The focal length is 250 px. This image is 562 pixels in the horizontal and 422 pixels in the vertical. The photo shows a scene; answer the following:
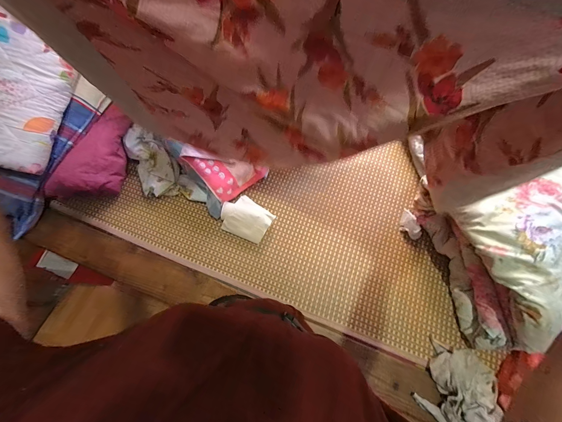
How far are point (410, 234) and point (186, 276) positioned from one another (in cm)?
65.3

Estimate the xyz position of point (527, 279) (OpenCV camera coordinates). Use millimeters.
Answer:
(489, 135, 499)

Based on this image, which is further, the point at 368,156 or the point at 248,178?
the point at 368,156

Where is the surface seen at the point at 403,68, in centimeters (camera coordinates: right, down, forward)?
(14.8, -17.2, 30.5)

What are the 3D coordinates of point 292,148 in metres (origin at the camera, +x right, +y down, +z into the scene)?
(0.025, -0.133, 0.537)

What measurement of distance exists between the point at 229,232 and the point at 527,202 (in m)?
0.718

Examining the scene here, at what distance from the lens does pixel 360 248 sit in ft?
2.432

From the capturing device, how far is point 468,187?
1.662ft

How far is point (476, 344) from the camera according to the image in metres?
0.602

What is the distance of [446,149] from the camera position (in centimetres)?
51.3

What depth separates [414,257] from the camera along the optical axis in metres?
0.725

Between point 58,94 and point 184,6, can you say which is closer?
point 184,6

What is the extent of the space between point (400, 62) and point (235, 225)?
1.844ft

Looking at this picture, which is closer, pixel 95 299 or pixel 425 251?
pixel 425 251

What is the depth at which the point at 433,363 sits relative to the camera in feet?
2.019

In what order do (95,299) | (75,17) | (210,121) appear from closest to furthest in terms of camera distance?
(75,17)
(210,121)
(95,299)

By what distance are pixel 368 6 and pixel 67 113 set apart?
2.828 feet

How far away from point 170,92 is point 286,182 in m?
0.440

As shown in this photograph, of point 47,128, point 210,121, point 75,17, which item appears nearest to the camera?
point 75,17

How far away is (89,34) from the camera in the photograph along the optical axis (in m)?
0.344

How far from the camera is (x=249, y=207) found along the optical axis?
73.1 cm

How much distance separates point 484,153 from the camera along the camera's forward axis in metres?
0.431

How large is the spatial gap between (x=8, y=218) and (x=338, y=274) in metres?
0.960
